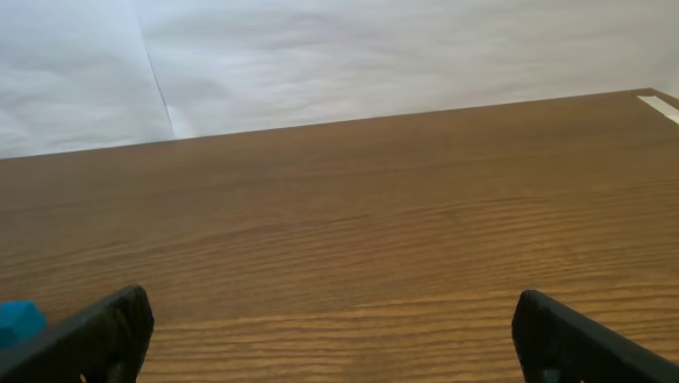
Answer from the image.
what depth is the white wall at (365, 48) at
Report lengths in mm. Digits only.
574

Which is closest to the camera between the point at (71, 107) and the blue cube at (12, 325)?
blue cube at (12, 325)

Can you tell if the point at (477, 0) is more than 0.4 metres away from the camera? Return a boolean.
True

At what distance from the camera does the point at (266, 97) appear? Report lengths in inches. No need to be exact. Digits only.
24

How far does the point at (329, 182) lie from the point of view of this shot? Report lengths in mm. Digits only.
478

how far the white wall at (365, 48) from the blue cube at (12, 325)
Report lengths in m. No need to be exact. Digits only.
0.52

